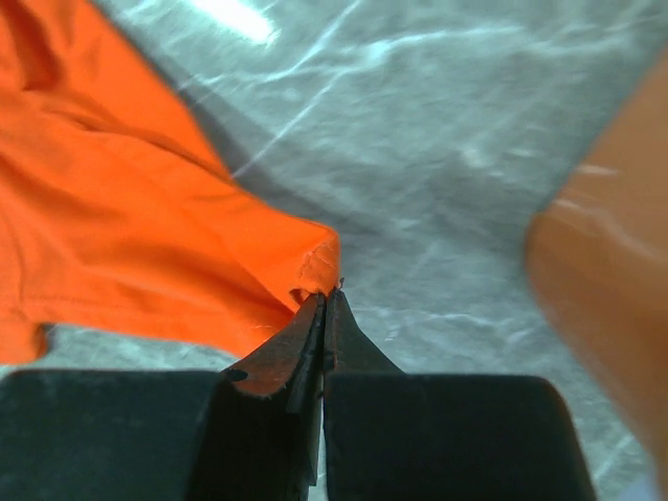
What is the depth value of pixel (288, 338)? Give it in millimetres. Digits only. 98
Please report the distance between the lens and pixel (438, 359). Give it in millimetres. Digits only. 305
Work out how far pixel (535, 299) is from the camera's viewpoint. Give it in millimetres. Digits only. 281
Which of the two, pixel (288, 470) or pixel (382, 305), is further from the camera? pixel (382, 305)
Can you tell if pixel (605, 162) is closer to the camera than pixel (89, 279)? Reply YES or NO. YES.
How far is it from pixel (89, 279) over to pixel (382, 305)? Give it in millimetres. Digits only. 194
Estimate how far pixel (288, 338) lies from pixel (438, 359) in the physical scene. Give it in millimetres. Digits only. 231
